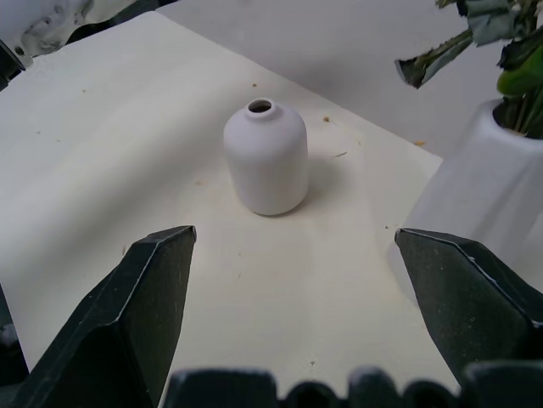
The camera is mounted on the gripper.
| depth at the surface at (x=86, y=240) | 0.321 meters |
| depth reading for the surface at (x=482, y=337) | 0.068 meters |
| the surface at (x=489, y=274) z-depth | 0.067 meters |
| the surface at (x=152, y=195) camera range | 0.351 meters |
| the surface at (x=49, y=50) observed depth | 0.249 meters |
